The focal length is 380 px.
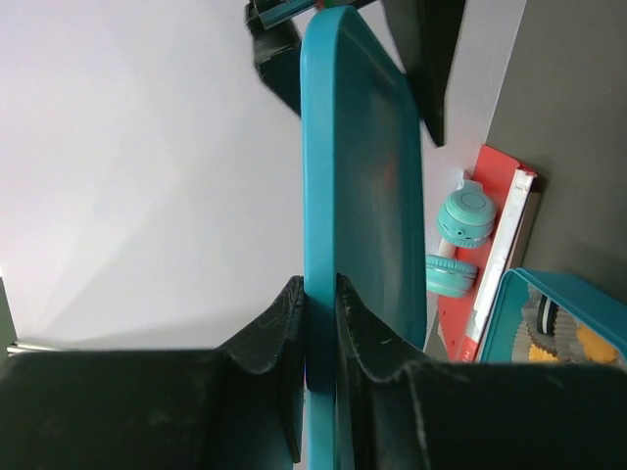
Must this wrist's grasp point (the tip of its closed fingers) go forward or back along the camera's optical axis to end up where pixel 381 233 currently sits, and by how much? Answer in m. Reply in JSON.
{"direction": "forward", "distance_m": 0.023}

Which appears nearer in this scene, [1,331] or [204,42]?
[204,42]

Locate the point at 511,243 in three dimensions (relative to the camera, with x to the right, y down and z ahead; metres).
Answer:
(0.229, 0.009, 0.450)

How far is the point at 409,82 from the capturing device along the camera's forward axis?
203 mm

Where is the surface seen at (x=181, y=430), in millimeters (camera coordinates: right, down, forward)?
(-11, 16, 31)

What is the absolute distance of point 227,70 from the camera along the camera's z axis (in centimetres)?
61.6

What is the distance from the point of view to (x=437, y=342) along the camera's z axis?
29.48 inches

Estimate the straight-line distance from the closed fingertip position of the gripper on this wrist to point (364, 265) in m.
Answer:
0.02

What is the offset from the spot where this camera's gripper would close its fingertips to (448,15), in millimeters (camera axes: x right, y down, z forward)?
(54, -112, 10)

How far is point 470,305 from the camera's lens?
1.811ft

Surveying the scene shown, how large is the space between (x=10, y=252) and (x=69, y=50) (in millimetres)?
447

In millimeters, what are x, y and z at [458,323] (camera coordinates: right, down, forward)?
(218, 137, 593)

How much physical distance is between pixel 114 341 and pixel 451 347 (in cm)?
73.1

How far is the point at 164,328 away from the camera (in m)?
0.84

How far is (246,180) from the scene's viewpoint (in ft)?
2.27

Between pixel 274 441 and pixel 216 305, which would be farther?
pixel 216 305

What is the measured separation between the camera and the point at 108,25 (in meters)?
0.60

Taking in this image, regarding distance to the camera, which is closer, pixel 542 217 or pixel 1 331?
pixel 542 217

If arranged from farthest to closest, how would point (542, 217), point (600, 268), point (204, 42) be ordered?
1. point (204, 42)
2. point (542, 217)
3. point (600, 268)

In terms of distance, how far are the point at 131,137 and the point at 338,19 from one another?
66.1cm

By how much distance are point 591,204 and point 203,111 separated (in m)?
0.57

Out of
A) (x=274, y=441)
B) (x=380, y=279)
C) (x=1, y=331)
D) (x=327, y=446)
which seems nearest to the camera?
(x=274, y=441)

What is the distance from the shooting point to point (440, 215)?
54.8 cm

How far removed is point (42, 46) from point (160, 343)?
0.61 m

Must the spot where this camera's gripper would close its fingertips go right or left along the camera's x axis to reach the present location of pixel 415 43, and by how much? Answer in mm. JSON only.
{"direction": "right", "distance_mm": 43}

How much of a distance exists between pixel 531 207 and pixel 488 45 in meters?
0.30

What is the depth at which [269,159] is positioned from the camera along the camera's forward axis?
67.4 centimetres
